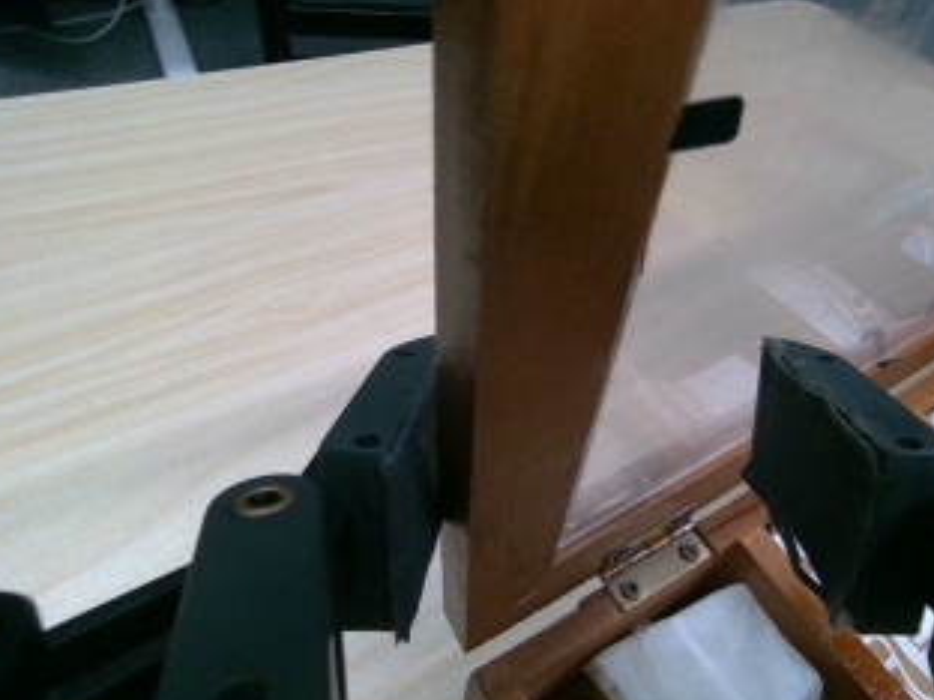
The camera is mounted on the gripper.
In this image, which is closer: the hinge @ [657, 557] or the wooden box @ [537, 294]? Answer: The wooden box
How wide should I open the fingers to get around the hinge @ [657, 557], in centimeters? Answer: Approximately 1.0 cm
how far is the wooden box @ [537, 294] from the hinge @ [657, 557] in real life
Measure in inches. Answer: Approximately 3.7 in
